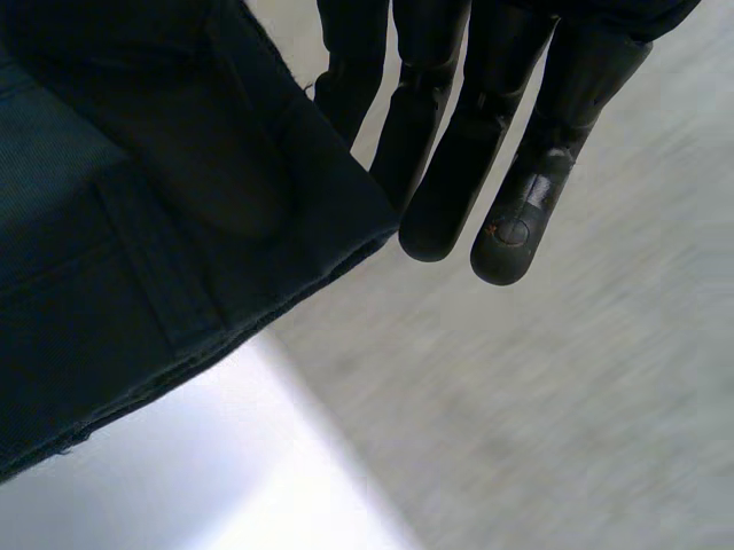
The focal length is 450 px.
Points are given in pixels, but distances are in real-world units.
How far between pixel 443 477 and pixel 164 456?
33.9 cm

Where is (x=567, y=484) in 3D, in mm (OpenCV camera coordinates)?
(231, 241, 507)

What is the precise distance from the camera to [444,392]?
21.54 inches

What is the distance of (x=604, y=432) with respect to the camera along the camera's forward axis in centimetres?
49.6

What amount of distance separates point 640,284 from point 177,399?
0.483 m

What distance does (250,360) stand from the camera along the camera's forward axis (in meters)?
0.538

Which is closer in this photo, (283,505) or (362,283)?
(283,505)

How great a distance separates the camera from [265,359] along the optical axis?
1.868ft

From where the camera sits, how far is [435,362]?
21.64 inches

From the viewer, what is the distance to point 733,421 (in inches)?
18.18

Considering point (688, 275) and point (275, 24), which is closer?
point (688, 275)

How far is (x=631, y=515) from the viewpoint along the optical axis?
19.24 inches

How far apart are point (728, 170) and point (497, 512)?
45.2 cm

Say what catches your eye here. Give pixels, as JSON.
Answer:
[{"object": "cloth", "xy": [138, 207]}]

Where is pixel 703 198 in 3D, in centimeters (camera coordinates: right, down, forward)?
(35.7, -7.6, 46.8)

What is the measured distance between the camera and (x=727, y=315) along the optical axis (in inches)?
18.22

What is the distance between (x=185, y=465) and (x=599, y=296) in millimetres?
445

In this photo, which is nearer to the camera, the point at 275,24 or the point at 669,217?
the point at 669,217
